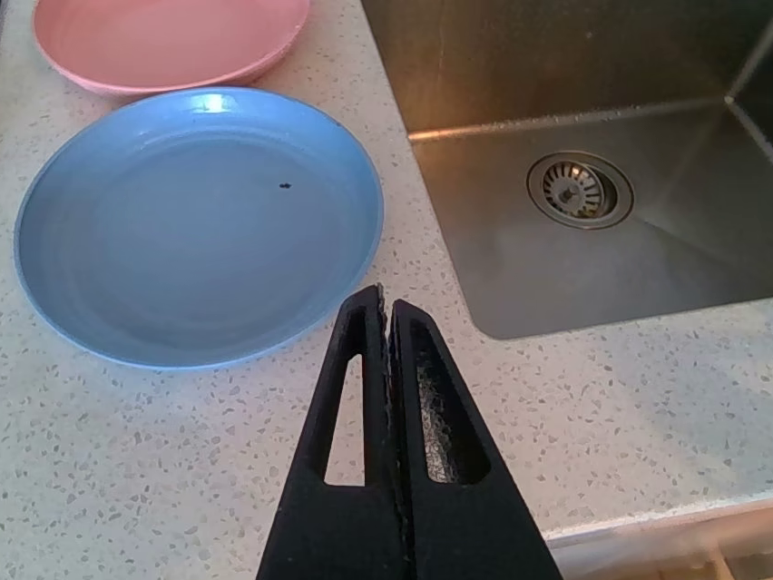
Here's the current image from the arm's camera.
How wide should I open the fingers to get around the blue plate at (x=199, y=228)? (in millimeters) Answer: 197 millimeters
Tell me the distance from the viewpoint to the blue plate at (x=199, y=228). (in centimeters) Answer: 35.0 centimeters
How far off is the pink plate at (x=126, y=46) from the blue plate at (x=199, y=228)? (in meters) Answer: 0.189 meters
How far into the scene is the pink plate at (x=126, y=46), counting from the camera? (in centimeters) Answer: 43.7 centimeters
